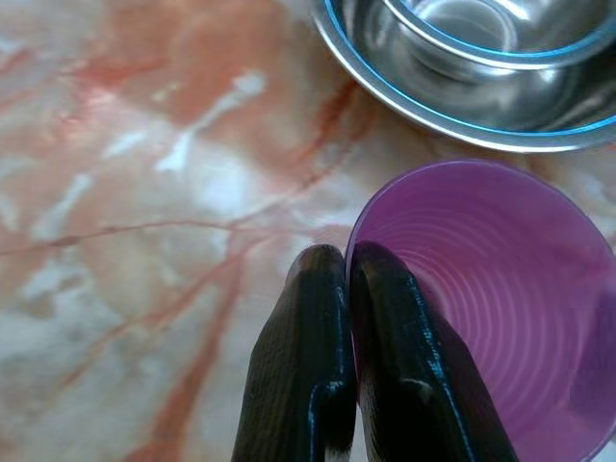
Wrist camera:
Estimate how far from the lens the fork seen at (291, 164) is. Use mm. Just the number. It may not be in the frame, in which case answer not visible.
not visible
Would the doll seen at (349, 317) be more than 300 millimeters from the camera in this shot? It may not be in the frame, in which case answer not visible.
not visible
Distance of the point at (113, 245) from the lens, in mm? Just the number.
175
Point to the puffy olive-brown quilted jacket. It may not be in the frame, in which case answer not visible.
not visible
